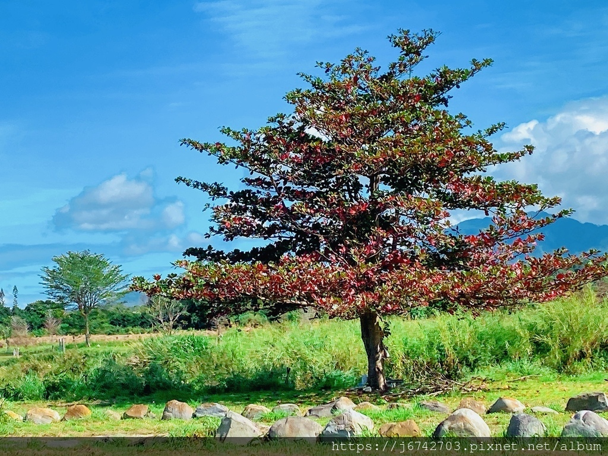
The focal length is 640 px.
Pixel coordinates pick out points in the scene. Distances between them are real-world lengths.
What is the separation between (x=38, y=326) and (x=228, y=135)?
132 ft

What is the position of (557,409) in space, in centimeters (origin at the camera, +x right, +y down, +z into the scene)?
(308, 221, 780)

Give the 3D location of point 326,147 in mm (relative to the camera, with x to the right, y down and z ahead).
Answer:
(355, -1249, 9953)

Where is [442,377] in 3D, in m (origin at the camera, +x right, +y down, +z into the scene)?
(2.54, 2.76, 11.78)

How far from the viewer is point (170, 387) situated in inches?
483

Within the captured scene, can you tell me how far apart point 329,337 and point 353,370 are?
4.23 ft

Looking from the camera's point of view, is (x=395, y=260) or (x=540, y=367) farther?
(x=540, y=367)

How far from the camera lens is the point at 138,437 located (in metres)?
7.22

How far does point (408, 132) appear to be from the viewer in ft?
34.0

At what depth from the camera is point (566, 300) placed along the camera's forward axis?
13.2 metres

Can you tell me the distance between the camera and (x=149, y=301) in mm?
25969

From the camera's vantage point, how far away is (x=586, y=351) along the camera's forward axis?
1253 centimetres

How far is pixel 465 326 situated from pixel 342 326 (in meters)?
3.39

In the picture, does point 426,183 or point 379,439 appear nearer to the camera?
point 379,439

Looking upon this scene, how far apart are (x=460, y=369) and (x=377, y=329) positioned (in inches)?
110

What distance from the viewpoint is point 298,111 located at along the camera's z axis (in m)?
10.1

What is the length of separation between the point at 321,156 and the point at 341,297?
2291mm

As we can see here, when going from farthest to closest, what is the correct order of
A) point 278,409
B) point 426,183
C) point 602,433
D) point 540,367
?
point 540,367 → point 426,183 → point 278,409 → point 602,433

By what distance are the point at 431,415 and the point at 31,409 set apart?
235 inches

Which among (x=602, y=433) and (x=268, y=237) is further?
(x=268, y=237)

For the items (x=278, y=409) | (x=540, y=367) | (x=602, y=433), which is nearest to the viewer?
(x=602, y=433)

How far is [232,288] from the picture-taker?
9258 mm

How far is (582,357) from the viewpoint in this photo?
12641 mm
